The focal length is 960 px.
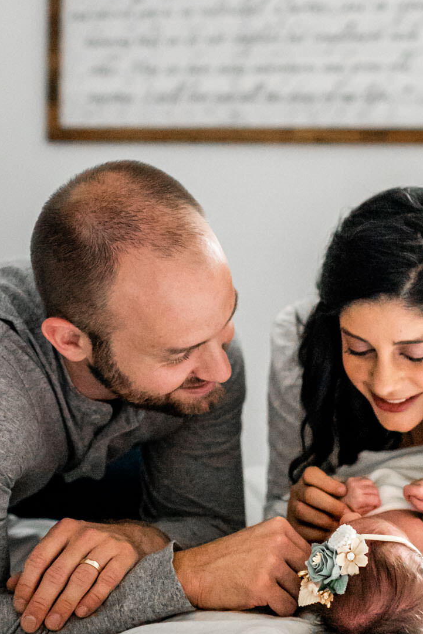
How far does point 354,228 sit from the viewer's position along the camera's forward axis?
55.2 inches

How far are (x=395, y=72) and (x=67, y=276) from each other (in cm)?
126

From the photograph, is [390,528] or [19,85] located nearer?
[390,528]

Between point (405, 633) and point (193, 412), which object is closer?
point (405, 633)

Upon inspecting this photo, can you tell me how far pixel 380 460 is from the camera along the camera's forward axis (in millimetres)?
1570

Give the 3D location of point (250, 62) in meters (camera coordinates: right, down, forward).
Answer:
(0.10, -0.64, 2.38)

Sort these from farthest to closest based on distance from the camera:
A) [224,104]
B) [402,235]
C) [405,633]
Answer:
1. [224,104]
2. [402,235]
3. [405,633]

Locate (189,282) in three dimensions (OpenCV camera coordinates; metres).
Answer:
(-0.03, -0.04, 1.24)

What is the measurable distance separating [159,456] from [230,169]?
1.03 m

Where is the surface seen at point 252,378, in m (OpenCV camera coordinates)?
(0.11, 0.16, 2.46)

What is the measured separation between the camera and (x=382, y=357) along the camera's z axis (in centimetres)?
133

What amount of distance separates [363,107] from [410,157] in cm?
17

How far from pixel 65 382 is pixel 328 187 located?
1.14 meters

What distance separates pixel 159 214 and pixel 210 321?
157mm

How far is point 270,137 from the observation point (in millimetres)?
2356

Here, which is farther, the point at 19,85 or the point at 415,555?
the point at 19,85

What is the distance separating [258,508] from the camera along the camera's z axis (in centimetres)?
186

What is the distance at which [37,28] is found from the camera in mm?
2585

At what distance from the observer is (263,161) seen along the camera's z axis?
2.39m

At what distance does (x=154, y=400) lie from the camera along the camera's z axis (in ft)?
4.42

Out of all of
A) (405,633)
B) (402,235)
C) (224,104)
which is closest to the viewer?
(405,633)

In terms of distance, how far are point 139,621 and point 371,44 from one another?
155 cm

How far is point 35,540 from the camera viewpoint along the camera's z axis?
5.05ft
